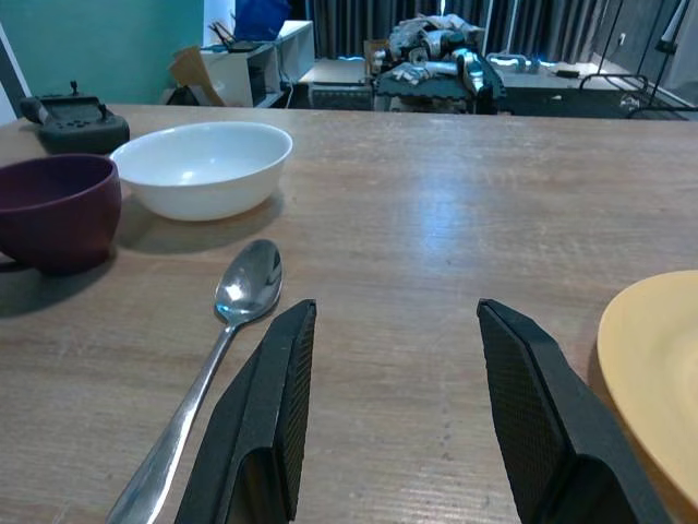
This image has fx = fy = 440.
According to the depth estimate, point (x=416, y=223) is 341 mm from the camera.
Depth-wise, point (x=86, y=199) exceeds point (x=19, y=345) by 39 mm.
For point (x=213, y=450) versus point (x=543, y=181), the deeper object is point (x=543, y=181).
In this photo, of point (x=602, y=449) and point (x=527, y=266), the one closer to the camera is point (x=602, y=449).
